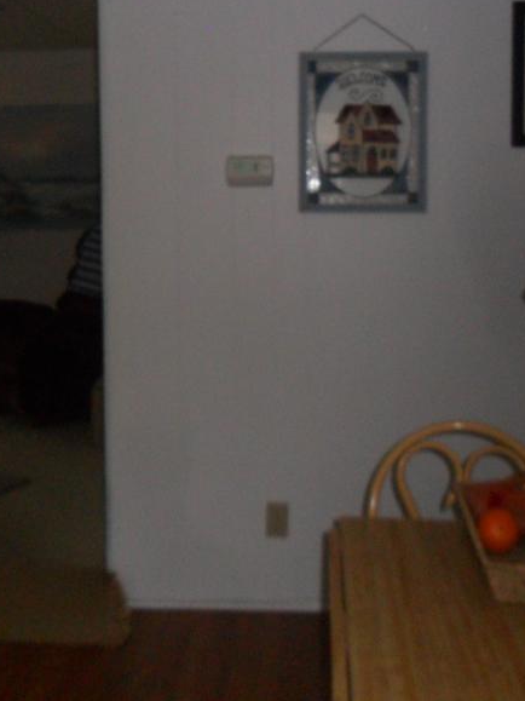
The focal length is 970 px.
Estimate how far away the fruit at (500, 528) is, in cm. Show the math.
Endpoints: (498, 507), (498, 554)
Actual size ≈ 8.3 cm
Size in pixels = 554 - 507 = 47 px
Depth = focal length · actual size / size in pixels = 970 · 8.3 / 47 = 171.3 cm
